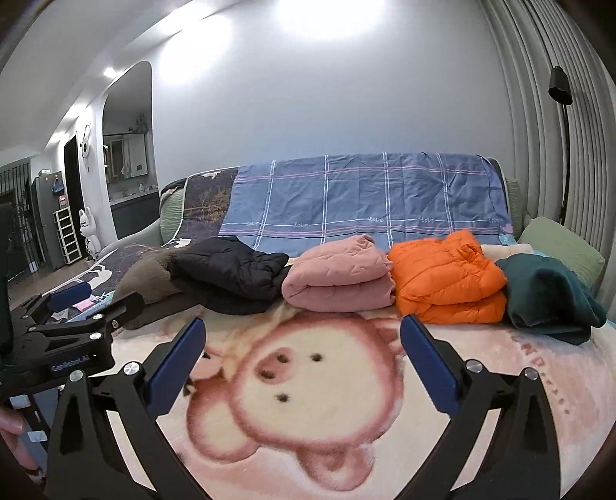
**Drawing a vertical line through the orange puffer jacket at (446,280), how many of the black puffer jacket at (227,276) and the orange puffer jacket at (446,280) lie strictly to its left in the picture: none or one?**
one

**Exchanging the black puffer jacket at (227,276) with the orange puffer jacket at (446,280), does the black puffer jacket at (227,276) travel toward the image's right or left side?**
right

